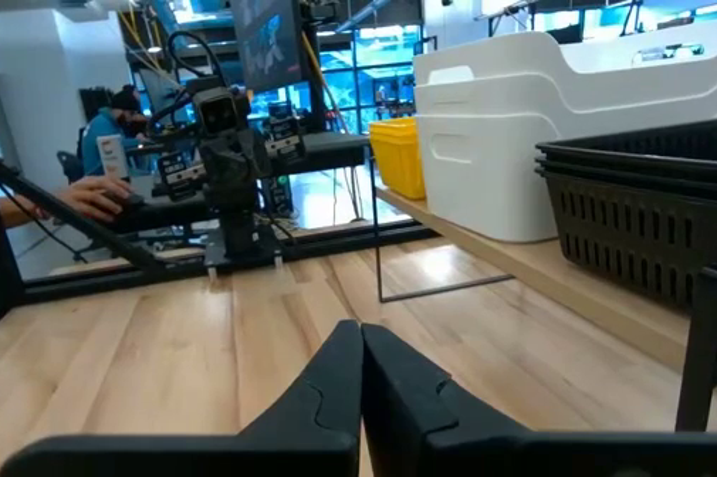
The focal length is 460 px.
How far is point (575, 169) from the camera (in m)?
0.22
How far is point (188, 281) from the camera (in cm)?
71.1
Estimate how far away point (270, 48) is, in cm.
115.0
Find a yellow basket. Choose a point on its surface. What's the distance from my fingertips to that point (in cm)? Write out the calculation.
Where the fingertips would meet: at (363, 336), depth ≈ 10.9 cm
Yellow basket: at (393, 134), depth ≈ 44.8 cm
Ahead = object depth − fingertip depth = 44.8 − 10.9 = 33.9 cm
Right of the fingertips ≈ 6.3 cm
Down from the fingertips ≈ -14.0 cm
Total distance = √(ahead² + right² + down²) = √(33.9² + 6.3² + (-14.0)²) = 37.2 cm
